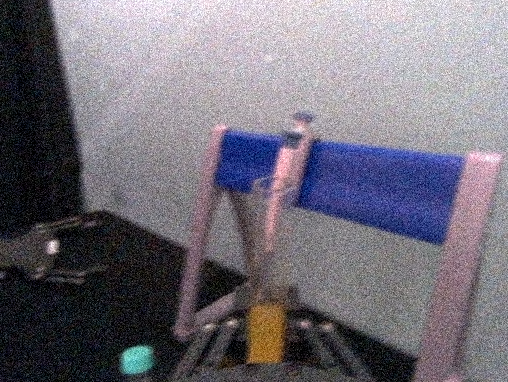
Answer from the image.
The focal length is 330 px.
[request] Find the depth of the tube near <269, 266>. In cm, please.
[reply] 13.0 cm
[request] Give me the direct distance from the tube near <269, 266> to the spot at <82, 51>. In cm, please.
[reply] 90.9 cm
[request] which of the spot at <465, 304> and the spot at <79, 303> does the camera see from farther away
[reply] the spot at <79, 303>
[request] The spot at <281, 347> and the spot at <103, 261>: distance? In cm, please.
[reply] 58.3 cm
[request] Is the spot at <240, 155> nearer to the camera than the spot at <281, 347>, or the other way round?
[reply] the spot at <281, 347>
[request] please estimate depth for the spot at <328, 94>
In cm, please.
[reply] 42.5 cm
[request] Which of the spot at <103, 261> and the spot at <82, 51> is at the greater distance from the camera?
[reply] the spot at <82, 51>
